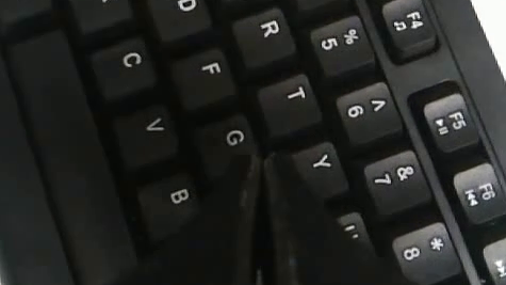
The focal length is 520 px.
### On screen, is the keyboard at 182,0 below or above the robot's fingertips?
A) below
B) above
B

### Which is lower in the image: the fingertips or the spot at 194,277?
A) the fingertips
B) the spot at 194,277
B

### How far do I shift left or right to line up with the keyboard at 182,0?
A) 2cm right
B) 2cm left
B

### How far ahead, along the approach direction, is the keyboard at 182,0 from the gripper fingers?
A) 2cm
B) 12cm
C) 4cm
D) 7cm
C

